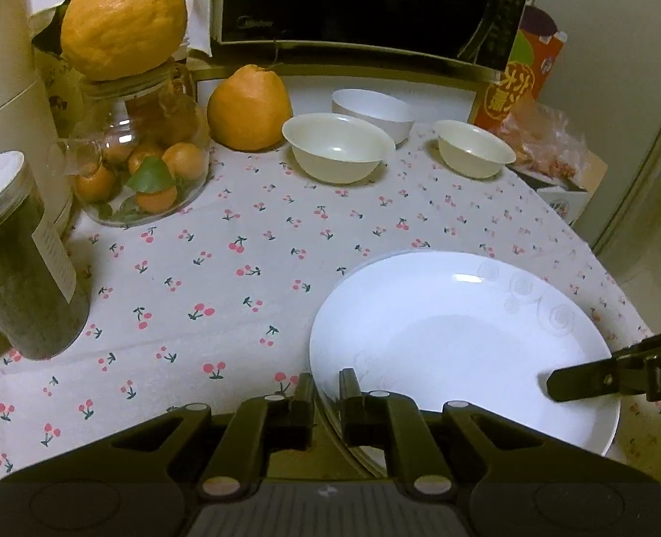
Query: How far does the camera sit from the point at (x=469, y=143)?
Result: Roughly 45.2 cm
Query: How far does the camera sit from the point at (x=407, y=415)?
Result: Roughly 8.7 cm
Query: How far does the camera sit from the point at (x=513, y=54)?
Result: Roughly 50.7 cm
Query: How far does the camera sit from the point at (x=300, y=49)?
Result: Roughly 42.9 cm
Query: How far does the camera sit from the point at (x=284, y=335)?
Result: Roughly 21.9 cm
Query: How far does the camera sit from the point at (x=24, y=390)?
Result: Roughly 15.6 cm
